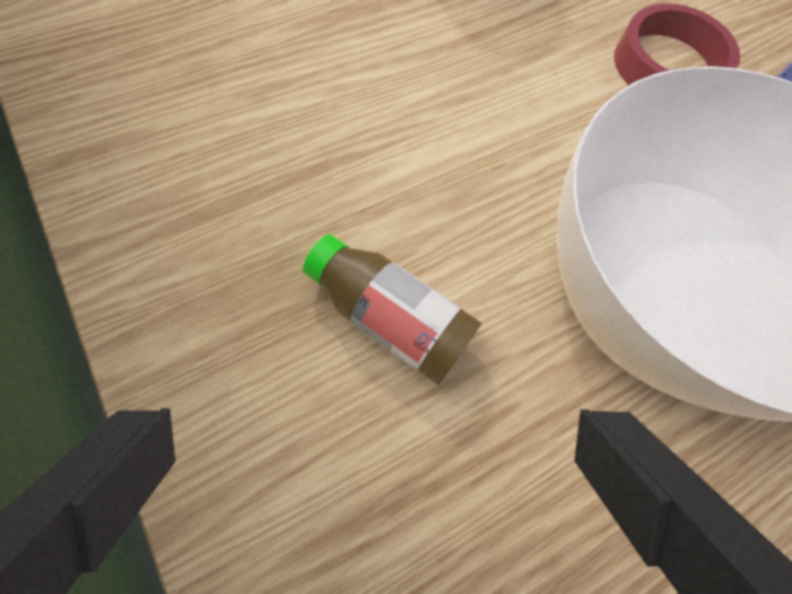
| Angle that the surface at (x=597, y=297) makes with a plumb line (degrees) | 7 |
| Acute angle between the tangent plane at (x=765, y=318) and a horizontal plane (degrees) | 0 |
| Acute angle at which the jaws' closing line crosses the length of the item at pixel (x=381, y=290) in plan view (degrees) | 36 |
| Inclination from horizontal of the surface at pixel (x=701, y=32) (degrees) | 90 |
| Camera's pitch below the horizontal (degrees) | 67 |
